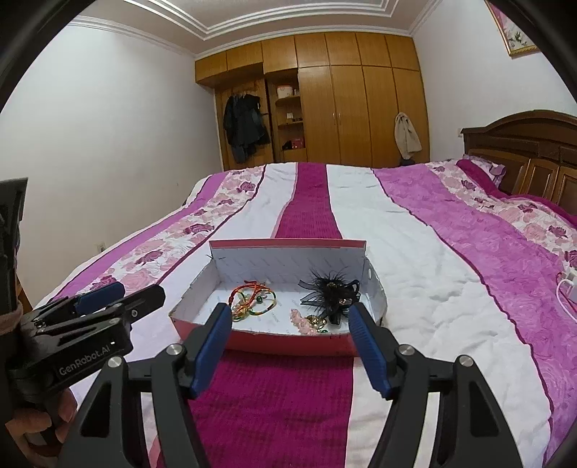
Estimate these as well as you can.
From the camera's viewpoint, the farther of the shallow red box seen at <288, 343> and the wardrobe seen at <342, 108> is the wardrobe.
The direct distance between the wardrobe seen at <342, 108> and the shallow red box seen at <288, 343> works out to 8.9 ft.
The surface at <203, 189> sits 4.1 ft from the camera.
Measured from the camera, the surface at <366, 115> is 7.1 ft away.
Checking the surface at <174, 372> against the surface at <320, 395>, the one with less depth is the surface at <174, 372>.
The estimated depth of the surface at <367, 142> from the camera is 7.6 ft.
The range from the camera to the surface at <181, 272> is 1.5 ft.
